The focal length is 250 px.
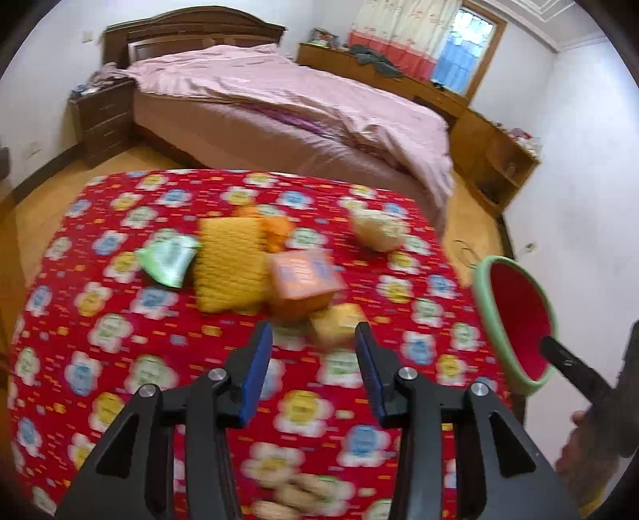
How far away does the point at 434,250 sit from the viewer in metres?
0.334

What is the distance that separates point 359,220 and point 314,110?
0.713 m

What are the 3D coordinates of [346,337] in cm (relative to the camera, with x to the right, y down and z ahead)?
(2.5, 6.2, 20.0)

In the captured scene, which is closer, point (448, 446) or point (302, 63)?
point (448, 446)

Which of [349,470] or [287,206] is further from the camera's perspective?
[287,206]

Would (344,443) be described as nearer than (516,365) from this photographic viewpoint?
Yes

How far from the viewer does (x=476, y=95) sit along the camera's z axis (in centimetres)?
208.1

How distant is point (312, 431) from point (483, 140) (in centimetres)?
301.7

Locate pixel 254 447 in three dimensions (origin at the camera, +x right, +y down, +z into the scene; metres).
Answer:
(-0.044, 0.130, 0.136)

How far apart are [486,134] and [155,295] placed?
3047 millimetres

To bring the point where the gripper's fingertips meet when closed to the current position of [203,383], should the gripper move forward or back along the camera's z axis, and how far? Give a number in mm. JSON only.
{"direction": "back", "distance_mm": 62}

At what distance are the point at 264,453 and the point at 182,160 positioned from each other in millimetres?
1417

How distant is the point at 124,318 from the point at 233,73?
152.8 centimetres

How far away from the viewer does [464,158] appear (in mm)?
2291

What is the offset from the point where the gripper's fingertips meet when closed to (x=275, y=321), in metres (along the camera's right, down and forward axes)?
(-0.035, 0.014, 0.075)

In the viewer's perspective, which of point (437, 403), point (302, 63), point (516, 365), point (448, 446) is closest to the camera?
point (437, 403)

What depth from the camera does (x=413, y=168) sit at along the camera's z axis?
686 mm

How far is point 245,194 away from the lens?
0.301 metres

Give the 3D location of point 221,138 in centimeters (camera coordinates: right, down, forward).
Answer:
(-41.0, -54.5, 90.5)

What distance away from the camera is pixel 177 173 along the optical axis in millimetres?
301

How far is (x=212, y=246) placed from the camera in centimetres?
19.3

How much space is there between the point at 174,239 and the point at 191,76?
137.3 cm

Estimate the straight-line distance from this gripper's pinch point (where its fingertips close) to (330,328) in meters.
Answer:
0.067

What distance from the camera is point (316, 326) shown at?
0.193m

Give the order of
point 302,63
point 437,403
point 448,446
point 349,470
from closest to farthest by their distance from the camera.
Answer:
1. point 437,403
2. point 349,470
3. point 448,446
4. point 302,63

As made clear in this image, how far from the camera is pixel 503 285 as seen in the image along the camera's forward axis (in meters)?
0.379

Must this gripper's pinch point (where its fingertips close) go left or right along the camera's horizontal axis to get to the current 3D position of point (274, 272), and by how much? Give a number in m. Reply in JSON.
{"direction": "left", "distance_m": 0.031}
